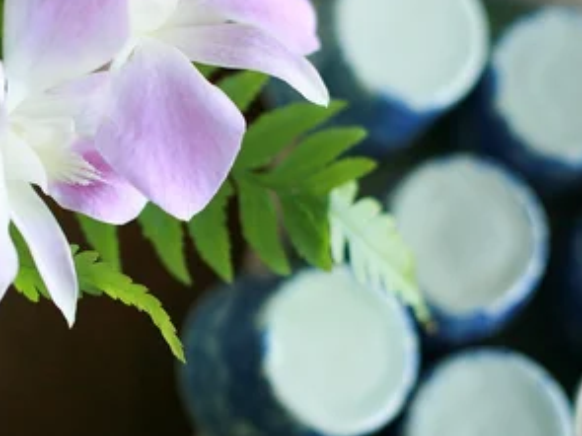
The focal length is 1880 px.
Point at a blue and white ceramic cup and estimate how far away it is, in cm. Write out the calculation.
Location: (296, 363)
Opposite edges: (182, 385), (417, 342)
Apparent span = √((417 - 182)² + (385 - 342)²) = 239 px
Physical span ≈ 8.2 cm
Depth = focal length × physical span / apparent span = 1880 × 8.2 / 239 = 64.5 cm
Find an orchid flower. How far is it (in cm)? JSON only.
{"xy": [36, 127], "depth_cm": 36.4}
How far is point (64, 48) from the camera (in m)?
0.34
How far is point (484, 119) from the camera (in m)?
0.74
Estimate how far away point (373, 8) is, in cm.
72.4
